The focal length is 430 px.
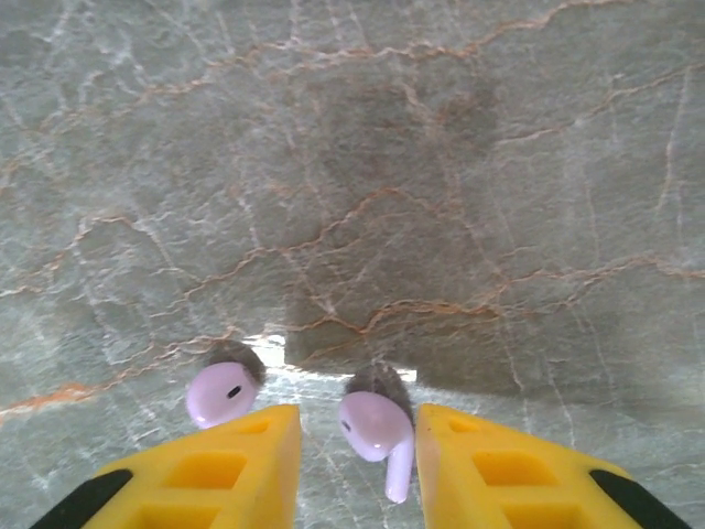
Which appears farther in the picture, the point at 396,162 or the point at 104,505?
the point at 396,162

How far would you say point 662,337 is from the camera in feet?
0.305

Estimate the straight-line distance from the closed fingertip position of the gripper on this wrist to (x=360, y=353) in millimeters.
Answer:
17

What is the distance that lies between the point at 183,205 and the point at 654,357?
112 mm

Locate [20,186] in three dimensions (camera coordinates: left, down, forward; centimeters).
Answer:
(8.2, -1.8, 10.4)

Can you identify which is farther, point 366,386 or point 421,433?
point 366,386

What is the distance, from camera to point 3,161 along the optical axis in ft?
0.338

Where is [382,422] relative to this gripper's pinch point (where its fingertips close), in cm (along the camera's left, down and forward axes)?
(-0.6, 0.3, 0.8)

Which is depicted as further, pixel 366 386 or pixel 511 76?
pixel 366 386

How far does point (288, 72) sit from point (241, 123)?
0.015 metres

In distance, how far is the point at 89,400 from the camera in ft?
0.396

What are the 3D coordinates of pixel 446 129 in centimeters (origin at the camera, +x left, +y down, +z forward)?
(-1.8, -2.7, 8.7)

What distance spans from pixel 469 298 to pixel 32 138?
10.8 cm

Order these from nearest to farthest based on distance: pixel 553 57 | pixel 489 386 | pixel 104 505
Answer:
1. pixel 104 505
2. pixel 553 57
3. pixel 489 386

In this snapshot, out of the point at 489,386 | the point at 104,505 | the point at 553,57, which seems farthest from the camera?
the point at 489,386

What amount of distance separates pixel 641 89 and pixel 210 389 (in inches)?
4.33

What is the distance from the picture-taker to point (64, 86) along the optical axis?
0.096 metres

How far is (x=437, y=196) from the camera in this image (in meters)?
0.091

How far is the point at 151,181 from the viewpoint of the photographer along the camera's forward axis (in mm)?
99

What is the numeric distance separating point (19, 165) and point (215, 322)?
0.197ft

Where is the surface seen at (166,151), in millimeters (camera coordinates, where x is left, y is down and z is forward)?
(43, -25, 97)

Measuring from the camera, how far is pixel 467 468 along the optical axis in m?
0.064

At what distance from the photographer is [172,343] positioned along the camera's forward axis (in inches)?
4.38

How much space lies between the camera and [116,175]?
10.0 cm

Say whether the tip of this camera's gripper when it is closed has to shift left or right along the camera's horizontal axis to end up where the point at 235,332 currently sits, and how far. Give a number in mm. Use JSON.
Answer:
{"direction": "left", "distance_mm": 31}

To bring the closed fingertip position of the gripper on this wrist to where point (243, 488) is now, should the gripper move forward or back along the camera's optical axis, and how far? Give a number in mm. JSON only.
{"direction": "back", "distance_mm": 35}

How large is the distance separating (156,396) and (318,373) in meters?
0.047
